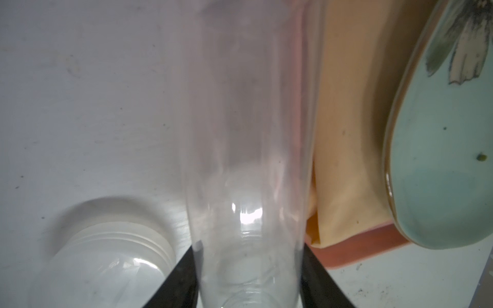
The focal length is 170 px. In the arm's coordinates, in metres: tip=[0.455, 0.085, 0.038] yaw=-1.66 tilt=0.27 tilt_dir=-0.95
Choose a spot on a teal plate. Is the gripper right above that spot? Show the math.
Teal plate: at (439, 134)
Where the gripper would land: (240, 219)
Offset right in the image ≈ 0.134 m
Offset up in the image ≈ 0.054 m
Image right, in the arm's axes = (cos(yaw), sin(yaw)) = (cos(-1.66), sin(-1.66)) = (-0.089, -0.996)
Image up, in the arm's axes = (-sin(yaw), cos(yaw)) = (0.996, -0.089)
Move = offset right × image right + offset up × image up = 0.134 × (-0.089, -0.996) + 0.054 × (0.996, -0.089) = (0.042, -0.138) m
Target = tip + move = (0.455, 0.085) + (0.042, -0.138) = (0.497, -0.053) m
Length of the move = √(0.042² + (-0.138)²) = 0.144 m
Lined up (within 0.02 m)? 0.144 ≥ 0.02, so no
